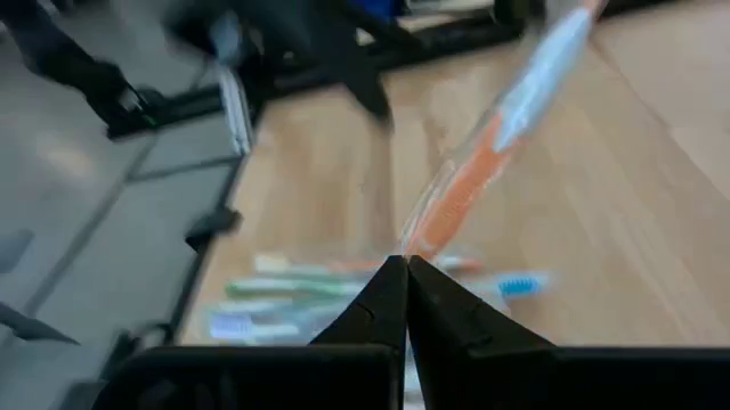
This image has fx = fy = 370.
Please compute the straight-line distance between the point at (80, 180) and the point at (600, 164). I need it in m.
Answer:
2.757
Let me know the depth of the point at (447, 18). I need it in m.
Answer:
0.513
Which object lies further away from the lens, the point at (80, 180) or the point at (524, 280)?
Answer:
point at (80, 180)
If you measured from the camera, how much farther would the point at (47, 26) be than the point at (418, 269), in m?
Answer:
0.402
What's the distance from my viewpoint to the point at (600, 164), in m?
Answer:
0.300
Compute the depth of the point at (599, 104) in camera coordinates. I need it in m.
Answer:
0.347
